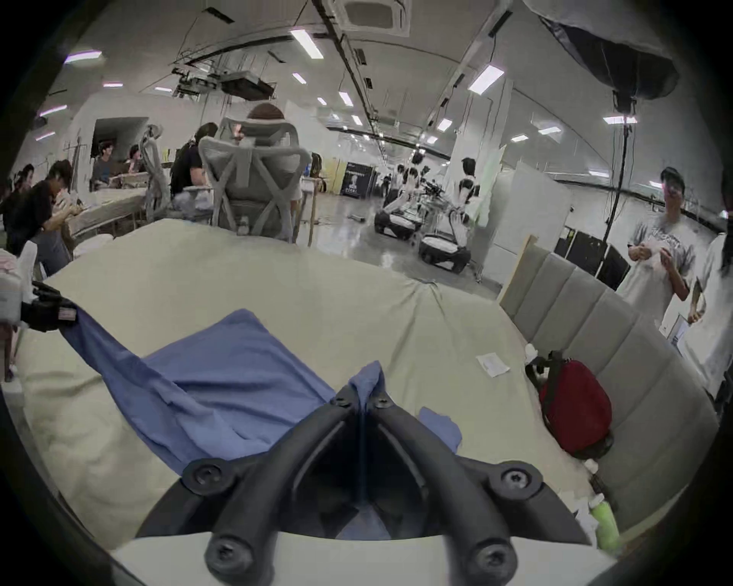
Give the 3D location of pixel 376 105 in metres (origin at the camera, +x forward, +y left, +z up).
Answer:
(5.484, -0.350, 6.279)

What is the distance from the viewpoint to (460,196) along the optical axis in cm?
238.5

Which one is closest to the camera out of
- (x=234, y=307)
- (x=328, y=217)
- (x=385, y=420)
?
(x=385, y=420)

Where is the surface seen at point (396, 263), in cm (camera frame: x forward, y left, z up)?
(253.3, -34.9, 35.2)

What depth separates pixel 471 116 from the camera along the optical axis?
3.886 m

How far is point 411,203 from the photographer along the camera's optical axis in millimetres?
3559

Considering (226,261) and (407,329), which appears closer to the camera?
(407,329)

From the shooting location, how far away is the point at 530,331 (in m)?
0.686

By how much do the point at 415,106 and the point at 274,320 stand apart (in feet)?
26.331

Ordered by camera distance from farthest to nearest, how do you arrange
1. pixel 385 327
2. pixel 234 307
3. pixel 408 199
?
pixel 408 199 > pixel 385 327 > pixel 234 307

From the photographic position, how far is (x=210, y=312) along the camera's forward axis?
44.5 centimetres

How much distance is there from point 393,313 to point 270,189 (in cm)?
77.1

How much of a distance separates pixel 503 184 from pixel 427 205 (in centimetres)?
133.2

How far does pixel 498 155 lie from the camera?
2.668m

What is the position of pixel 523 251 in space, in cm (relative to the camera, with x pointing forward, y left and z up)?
(83.0, -73.4, 19.6)

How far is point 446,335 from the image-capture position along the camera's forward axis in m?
0.619

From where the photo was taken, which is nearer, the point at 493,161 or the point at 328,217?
the point at 493,161

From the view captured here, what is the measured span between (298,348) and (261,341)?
0.271 ft

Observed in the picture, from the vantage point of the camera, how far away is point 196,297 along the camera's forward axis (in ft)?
1.550

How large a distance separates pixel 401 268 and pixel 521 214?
1.847 meters

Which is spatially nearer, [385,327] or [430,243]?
[385,327]

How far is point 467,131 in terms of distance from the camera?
13.474 feet

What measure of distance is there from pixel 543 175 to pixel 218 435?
11.581 ft
